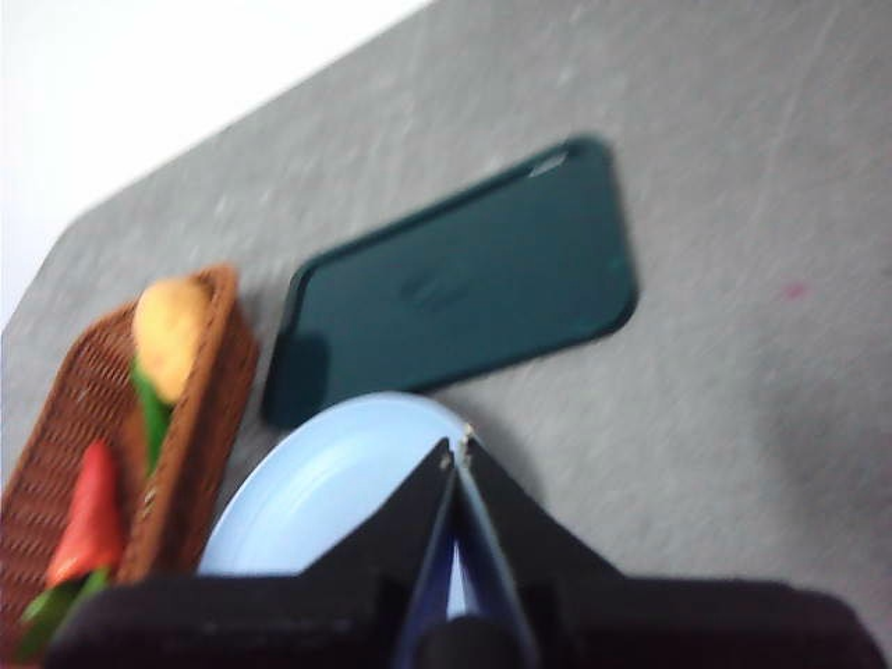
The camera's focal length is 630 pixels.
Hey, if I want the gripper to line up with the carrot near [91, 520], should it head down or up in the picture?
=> down
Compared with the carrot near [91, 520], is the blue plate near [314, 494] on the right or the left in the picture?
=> right
